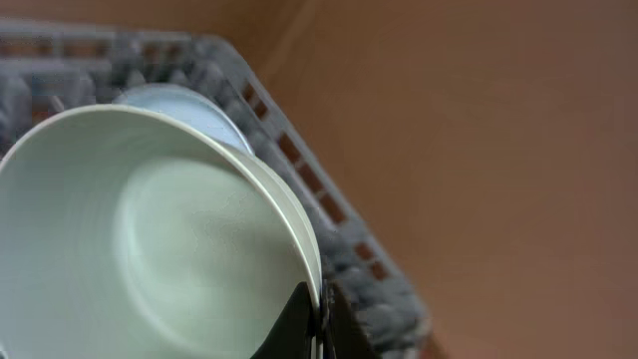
Locate the pale green bowl and estimate the distance from the camera (millimetres). If something is missing from the image, reply skip. -> [150, 239], 141mm
For this image, is the camera closer to the point at [285, 260] or not, when compared with the light blue bowl seen at [189, 105]? If something is missing from the image, reply skip. -> yes
What's the z-distance of the point at [131, 310] from the camera? In millimetres, please. Digits only. -> 137
Where along the depth axis is the point at [314, 305], counting from the camera? In millimetres, please. Digits only. -> 77
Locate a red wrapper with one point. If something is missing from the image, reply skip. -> skip
